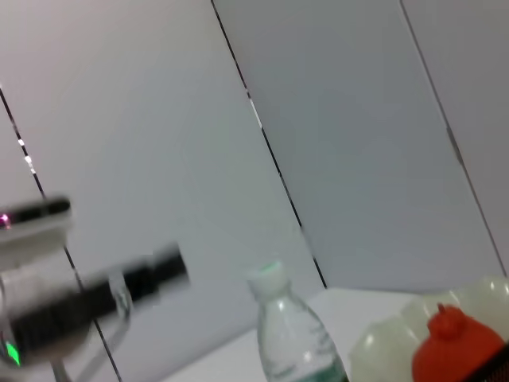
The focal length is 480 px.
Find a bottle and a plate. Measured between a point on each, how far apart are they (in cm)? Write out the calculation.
Bottle: pixel (290, 333), depth ≈ 36.8 cm
Plate: pixel (390, 341), depth ≈ 50.1 cm
Offset in the image plane ≈ 12.0 cm
Depth offset = 50.1 − 36.8 = 13.3 cm
Distance = √(offset in the image plane² + depth offset²) = √(12.0² + 13.3²) = 17.9 cm
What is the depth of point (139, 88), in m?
0.871
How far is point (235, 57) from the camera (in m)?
0.940
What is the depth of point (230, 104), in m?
0.932
